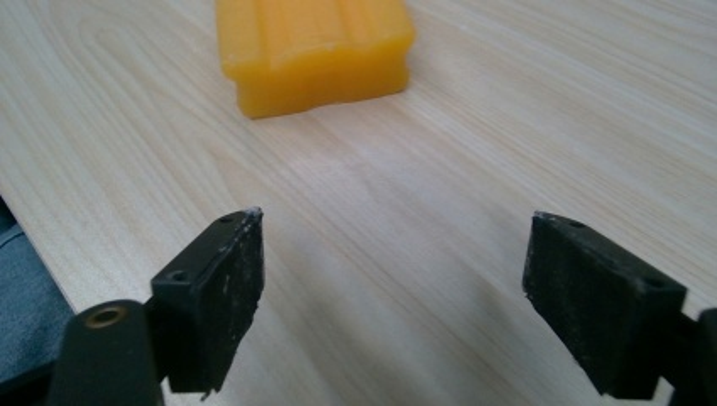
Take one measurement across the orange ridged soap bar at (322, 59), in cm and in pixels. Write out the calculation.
Actual size ≈ 6.8 cm
Opposite edges: (220, 59), (405, 59)
Size in the image = 405 − 220 = 185 px
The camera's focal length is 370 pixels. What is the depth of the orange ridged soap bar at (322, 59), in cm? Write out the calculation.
Depth = focal length × actual size / size in the image = 370 × 6.8 / 185 = 13.6 cm
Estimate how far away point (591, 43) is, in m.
0.167
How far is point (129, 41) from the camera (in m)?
0.178
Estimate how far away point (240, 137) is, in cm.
15.0
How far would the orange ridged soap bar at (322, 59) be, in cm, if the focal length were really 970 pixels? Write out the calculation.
Depth = focal length × actual size / size in the image = 970 × 6.8 / 185 = 35.7 cm
